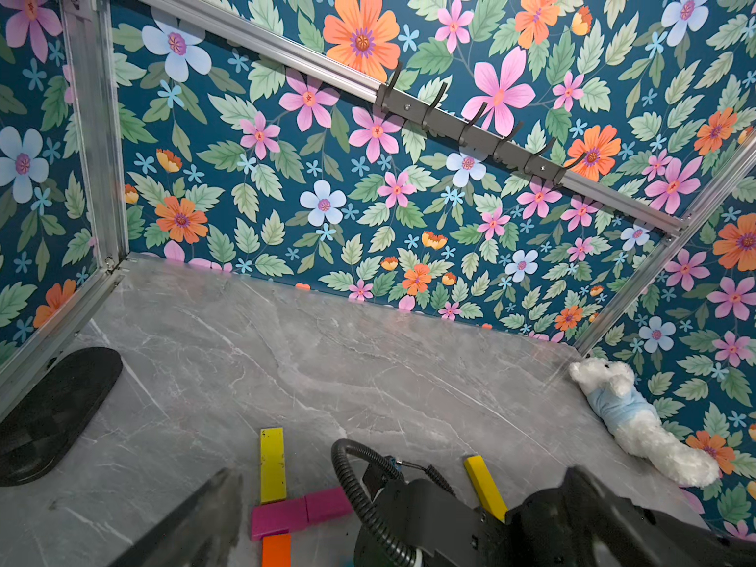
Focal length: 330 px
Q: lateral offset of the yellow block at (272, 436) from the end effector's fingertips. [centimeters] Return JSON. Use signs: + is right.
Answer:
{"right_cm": -18.1}
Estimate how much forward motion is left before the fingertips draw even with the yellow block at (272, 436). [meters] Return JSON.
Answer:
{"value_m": 0.251}
